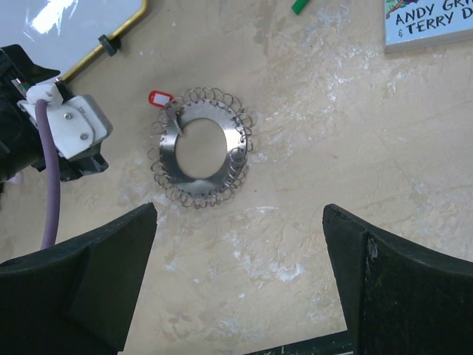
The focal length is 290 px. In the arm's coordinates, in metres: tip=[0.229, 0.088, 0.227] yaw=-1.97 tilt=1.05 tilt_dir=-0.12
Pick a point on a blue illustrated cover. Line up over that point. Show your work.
Blue illustrated cover: pixel (416, 22)
Going straight down, the gripper lands at: (319, 209)
Error right in the picture ~ 0.108 m
Error up in the picture ~ 0.188 m
Picture right, in the arm's axes = (cos(yaw), sin(yaw)) = (cos(-1.97), sin(-1.97)) = (-0.389, -0.921)
Picture up, in the arm's axes = (-sin(yaw), cos(yaw)) = (0.921, -0.389)
Move = error right * picture right + error up * picture up = 0.108 * (-0.389, -0.921) + 0.188 * (0.921, -0.389) = (0.131, -0.173) m
Goal = tip + move = (0.229, 0.088) + (0.131, -0.173) = (0.360, -0.085) m
Distance to move = sqrt(0.131**2 + (-0.173)**2) = 0.217 m
Already lined up (within 0.02 m)? 0.217 >= 0.02, so no
